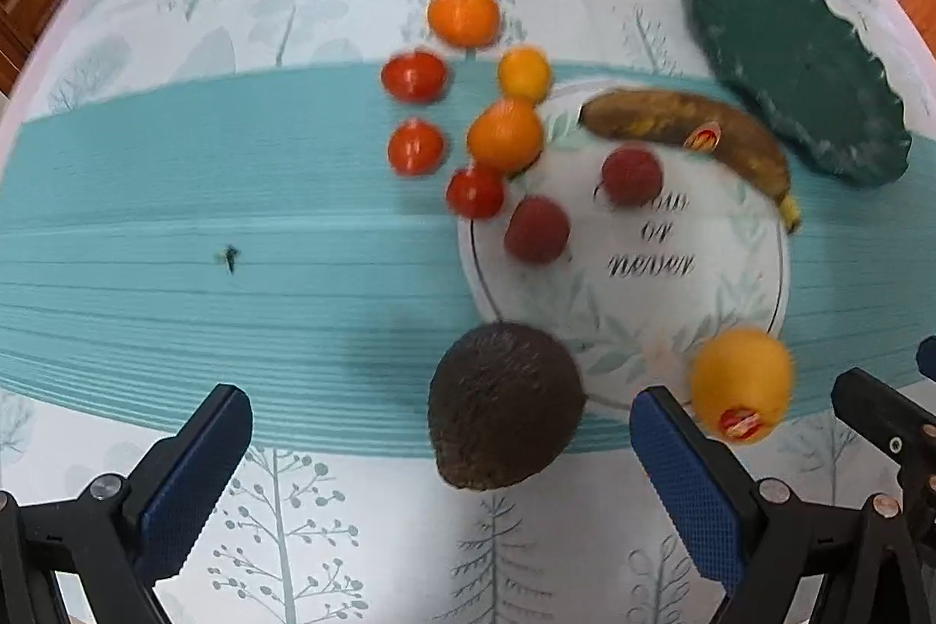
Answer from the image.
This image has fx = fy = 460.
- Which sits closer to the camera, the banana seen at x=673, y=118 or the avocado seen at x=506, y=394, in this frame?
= avocado
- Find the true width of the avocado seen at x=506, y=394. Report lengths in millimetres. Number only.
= 60
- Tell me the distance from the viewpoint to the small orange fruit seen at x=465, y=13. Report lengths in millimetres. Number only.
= 250
